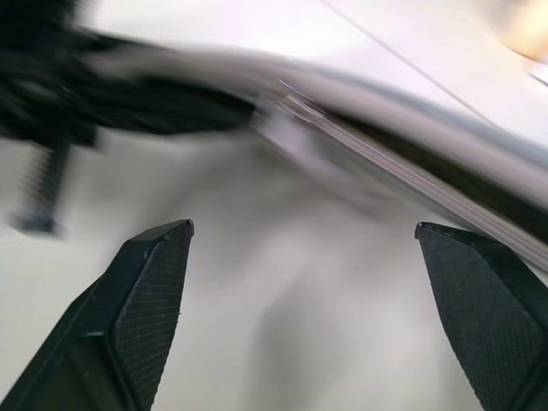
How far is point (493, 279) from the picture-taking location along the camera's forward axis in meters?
0.067

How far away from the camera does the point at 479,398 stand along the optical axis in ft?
0.232

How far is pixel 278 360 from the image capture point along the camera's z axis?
0.131 metres

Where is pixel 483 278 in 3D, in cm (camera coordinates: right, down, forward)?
(4.4, 1.5, 7.0)

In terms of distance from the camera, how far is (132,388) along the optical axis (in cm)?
6.2

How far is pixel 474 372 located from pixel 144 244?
7.7cm

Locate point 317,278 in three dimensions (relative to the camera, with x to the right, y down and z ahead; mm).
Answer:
(21, 33, 153)

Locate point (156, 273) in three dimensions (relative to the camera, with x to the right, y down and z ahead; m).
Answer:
(-0.024, 0.015, 0.072)

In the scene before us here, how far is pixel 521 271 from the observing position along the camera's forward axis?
67 millimetres

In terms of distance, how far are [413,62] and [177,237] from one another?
0.888 ft

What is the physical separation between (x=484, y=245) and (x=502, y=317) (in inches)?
0.66

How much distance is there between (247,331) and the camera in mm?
135

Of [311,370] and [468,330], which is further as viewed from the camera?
[311,370]

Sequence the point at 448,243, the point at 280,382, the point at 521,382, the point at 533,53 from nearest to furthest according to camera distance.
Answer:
the point at 521,382
the point at 448,243
the point at 280,382
the point at 533,53

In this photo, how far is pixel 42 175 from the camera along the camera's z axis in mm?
115

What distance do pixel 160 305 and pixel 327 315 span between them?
0.291ft

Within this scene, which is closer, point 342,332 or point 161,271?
point 161,271

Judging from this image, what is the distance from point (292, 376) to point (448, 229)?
0.266 ft

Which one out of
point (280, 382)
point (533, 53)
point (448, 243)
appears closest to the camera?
point (448, 243)

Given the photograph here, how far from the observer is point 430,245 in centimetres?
9.2

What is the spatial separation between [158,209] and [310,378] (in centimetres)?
9.2

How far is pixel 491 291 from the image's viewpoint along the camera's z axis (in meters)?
0.067

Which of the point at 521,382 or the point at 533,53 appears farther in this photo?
the point at 533,53
